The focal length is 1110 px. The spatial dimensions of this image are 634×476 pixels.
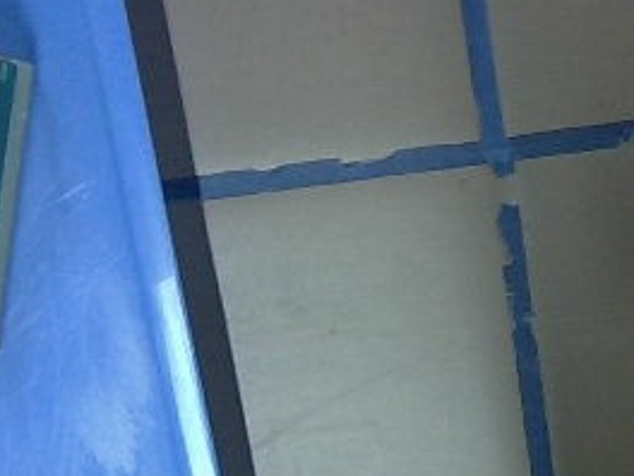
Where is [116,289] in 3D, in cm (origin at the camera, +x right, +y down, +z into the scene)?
(-8.1, 2.2, 47.4)

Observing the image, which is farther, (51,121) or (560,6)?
(51,121)

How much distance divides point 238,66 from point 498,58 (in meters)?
0.10

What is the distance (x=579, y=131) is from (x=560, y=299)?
0.224ft

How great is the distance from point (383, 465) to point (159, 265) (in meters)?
0.12

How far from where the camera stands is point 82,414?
0.48 m

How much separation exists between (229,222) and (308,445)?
0.321 feet

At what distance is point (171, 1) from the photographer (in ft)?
1.53

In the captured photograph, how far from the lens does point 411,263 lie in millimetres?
458

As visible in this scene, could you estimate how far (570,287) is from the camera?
450 mm

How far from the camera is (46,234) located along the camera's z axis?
0.48m

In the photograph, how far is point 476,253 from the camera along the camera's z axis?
45.4 centimetres

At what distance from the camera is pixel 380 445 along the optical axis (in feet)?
1.52

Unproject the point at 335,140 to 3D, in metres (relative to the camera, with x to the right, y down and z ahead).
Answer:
(0.008, -0.039, 0.459)

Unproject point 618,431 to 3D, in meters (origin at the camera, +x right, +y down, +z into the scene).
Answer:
(0.125, 0.080, 0.450)

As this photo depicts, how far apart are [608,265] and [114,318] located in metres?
0.20

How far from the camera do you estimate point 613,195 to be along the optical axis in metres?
0.45

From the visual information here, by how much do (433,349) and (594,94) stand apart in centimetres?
12.2

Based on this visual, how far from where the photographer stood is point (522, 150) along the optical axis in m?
0.45
